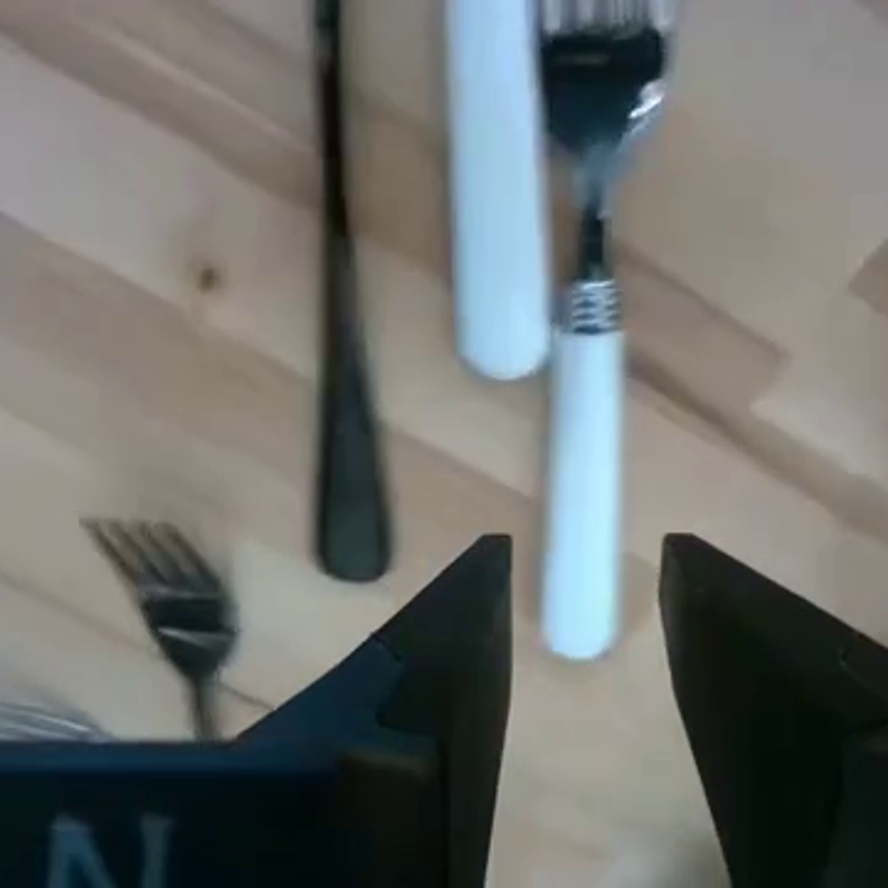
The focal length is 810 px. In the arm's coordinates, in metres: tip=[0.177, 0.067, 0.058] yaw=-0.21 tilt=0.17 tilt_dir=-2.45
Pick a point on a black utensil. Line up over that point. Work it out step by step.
Black utensil: pixel (339, 321)
Going straight down, the gripper lands at: (616, 387)
Error right in the picture ≈ -0.058 m
Error up in the picture ≈ 0.011 m
Picture right, in the arm's axes = (cos(yaw), sin(yaw)) = (cos(-0.21), sin(-0.21)) = (0.978, -0.208)
Picture up, in the arm's axes = (-sin(yaw), cos(yaw)) = (0.208, 0.978)
Move = error right × picture right + error up × picture up = -0.058 × (0.978, -0.208) + 0.011 × (0.208, 0.978) = (-0.054, 0.023) m
Target = tip + move = (0.177, 0.067) + (-0.054, 0.023) = (0.123, 0.090) m
Distance to move = √((-0.054)² + 0.023²) = 0.059 m
Lined up to begin with (within 0.02 m)? 0.059 ≥ 0.02, so no
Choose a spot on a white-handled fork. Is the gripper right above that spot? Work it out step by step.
White-handled fork: pixel (585, 494)
Going straight down, the gripper lands at: (616, 387)
Error right in the picture ≈ -0.006 m
Error up in the picture ≈ -0.026 m
Picture right, in the arm's axes = (cos(yaw), sin(yaw)) = (cos(-0.21), sin(-0.21)) = (0.978, -0.208)
Picture up, in the arm's axes = (-sin(yaw), cos(yaw)) = (0.208, 0.978)
Move = error right × picture right + error up × picture up = -0.006 × (0.978, -0.208) + (-0.026) × (0.208, 0.978) = (-0.011, -0.024) m
Target = tip + move = (0.177, 0.067) + (-0.011, -0.024) = (0.166, 0.043) m
Distance to move = √((-0.011)² + (-0.024)²) = 0.026 m
Lined up (within 0.02 m)? 0.026 ≥ 0.02, so no
